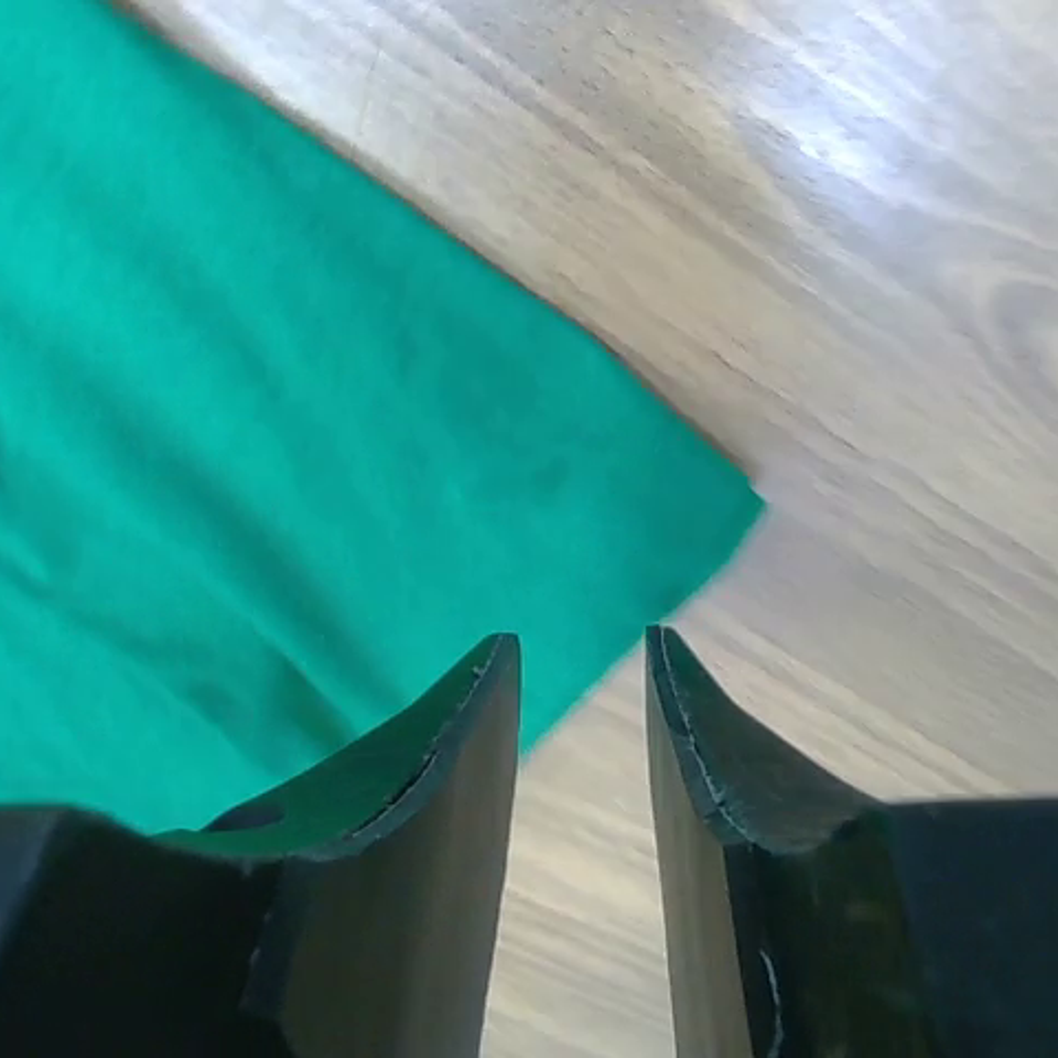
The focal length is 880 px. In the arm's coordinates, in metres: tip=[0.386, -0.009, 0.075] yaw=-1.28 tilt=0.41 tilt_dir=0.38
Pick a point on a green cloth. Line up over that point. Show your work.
Green cloth: pixel (250, 450)
Going straight down, the gripper lands at: (593, 531)
Offset right in the picture ≈ -0.072 m
Offset up in the picture ≈ 0.018 m
Picture right, in the arm's axes = (cos(yaw), sin(yaw)) = (cos(-1.28), sin(-1.28)) = (0.287, -0.958)
Picture up, in the arm's axes = (-sin(yaw), cos(yaw)) = (0.958, 0.287)
Move = offset right × picture right + offset up × picture up = -0.072 × (0.287, -0.958) + 0.018 × (0.958, 0.287) = (-0.003, 0.074) m
Target = tip + move = (0.386, -0.009) + (-0.003, 0.074) = (0.383, 0.065) m
Length of the move = √((-0.003)² + 0.074²) = 0.074 m
Lined up to begin with (within 0.02 m)? 0.074 ≥ 0.02, so no
